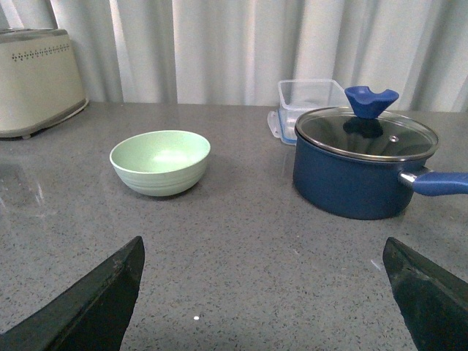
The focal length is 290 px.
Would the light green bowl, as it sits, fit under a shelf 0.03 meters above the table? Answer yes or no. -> No
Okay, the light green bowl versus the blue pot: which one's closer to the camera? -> blue pot
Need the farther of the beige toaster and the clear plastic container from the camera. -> clear plastic container
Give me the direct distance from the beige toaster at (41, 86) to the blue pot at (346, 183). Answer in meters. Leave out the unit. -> 0.605
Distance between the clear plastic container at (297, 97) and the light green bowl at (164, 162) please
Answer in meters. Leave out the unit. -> 0.425
